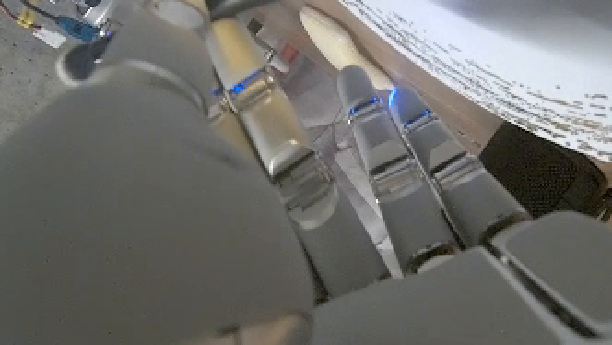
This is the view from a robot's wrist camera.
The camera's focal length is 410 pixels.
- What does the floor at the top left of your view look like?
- It is a grey, speckled surface with some cables lying on it.
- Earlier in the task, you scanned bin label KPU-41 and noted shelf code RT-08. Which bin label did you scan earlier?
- KPU-41
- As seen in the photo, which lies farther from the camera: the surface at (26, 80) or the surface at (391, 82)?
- the surface at (26, 80)
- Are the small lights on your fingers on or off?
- They are on, glowing blue.
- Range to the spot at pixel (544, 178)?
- approximately 22.9 cm
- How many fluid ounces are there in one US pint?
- 16 fluid ounces
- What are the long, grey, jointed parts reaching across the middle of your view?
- They are the fingers of a robotic hand.
